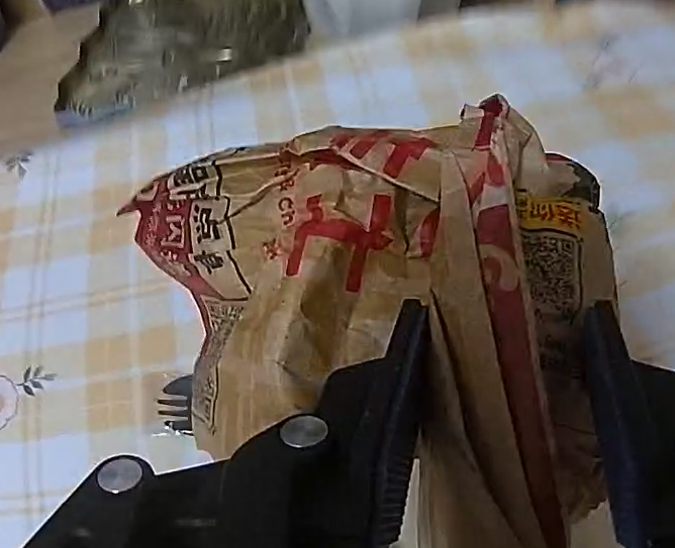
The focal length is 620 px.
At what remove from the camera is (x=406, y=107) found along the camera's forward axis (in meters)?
0.376

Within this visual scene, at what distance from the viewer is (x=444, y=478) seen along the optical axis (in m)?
0.105

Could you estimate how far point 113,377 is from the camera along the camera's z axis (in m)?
0.280

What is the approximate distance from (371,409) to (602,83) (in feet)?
1.197

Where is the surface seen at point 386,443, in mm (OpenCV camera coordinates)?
(6, 23, 83)

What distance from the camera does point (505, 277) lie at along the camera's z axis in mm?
110

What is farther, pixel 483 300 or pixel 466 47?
pixel 466 47

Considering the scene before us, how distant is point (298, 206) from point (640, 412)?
0.362 ft

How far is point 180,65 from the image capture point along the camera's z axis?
1.554 ft

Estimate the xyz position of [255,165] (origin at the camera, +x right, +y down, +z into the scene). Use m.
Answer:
(-0.025, -0.031, 0.184)

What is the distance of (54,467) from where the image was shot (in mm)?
255

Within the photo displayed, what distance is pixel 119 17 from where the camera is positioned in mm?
529

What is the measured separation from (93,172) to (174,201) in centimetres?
20.5

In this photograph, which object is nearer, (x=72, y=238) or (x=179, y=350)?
(x=179, y=350)

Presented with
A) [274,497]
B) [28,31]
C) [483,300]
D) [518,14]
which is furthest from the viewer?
[28,31]

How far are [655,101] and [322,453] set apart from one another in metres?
0.377

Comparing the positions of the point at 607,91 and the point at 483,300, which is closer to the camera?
the point at 483,300

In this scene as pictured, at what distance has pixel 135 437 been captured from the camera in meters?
0.262

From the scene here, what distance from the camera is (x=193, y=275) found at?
183 mm

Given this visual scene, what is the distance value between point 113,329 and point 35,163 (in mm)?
150

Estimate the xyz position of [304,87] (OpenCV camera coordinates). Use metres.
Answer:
(-0.024, -0.119, 0.394)

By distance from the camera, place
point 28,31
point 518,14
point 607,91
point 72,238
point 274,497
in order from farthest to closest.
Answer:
1. point 28,31
2. point 518,14
3. point 607,91
4. point 72,238
5. point 274,497

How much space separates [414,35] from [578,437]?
35.8 cm
